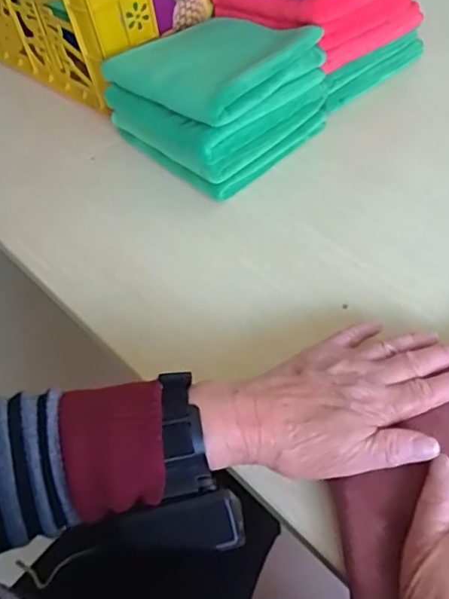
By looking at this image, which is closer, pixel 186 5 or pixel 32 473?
pixel 32 473

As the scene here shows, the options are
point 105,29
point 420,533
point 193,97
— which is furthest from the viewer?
point 105,29

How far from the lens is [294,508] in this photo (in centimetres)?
38.3

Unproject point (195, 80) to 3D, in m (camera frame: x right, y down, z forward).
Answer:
(-0.028, -0.207, 0.505)

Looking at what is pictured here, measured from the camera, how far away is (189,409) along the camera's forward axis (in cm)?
34.6

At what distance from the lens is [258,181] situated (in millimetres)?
556

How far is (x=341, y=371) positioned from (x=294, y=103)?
11.31 inches

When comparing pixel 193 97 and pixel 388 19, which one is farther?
pixel 388 19

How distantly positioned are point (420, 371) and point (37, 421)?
0.245 m

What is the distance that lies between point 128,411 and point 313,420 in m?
0.111

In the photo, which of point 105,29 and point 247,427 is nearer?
point 247,427

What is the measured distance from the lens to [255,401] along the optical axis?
357mm

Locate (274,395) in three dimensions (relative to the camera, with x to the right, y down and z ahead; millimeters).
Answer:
(32, 59, 363)

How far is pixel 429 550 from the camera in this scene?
314 millimetres

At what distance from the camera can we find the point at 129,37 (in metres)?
0.602

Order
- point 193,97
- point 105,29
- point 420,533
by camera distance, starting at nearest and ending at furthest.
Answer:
point 420,533 → point 193,97 → point 105,29

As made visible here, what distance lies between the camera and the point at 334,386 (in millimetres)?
366

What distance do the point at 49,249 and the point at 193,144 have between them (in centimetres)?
18.9

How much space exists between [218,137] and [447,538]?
34.6 centimetres

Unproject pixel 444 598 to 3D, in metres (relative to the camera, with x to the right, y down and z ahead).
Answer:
(0.110, 0.147, 0.297)

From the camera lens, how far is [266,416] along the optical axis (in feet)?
1.152

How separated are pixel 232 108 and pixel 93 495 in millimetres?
323

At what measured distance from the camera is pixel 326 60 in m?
0.558
